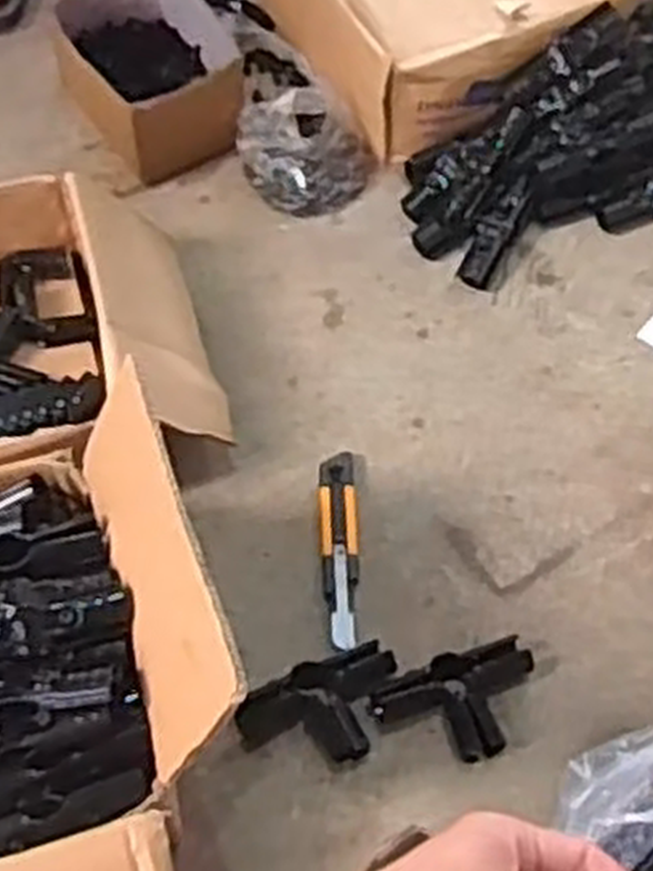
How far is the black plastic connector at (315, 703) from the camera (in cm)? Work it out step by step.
Opposite edges: (234, 723), (396, 671)
Physical size parallel to the image plane ≈ 13.7 cm
Size in the image = √((396 − 234)² + (723 − 671)²) = 170 px
Focal length ≈ 1170 px
Distance = focal length × physical size / size in the image = 1170 × 13.7 / 170 = 94.3 cm
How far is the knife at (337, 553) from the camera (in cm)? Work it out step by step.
Opposite edges: (336, 456), (343, 653)
Physical size parallel to the image plane ≈ 17.1 cm
Size in the image = √((343 − 336)² + (653 − 456)²) = 197 px
Distance = focal length × physical size / size in the image = 1170 × 17.1 / 197 = 101.6 cm
